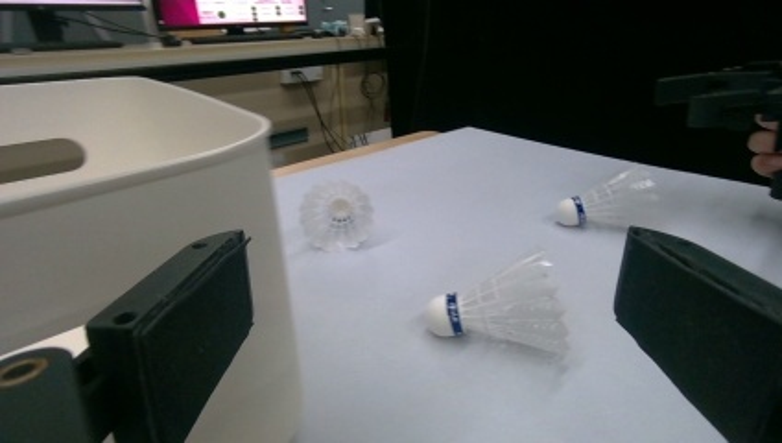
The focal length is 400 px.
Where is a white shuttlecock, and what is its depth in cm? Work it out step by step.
Position in the image: (509, 309)
Edges: (436, 335), (555, 300)
Size in pixels = sqrt((555 - 436)^2 + (335 - 300)^2) = 124 px
Physical size: about 7.4 cm
Depth = focal length * physical size / size in pixels = 400 * 7.4 / 124 = 23.9 cm
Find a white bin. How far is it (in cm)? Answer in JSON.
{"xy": [170, 185], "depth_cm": 10.5}
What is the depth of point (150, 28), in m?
1.54
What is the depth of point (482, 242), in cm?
35.8
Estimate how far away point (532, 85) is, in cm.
124.9
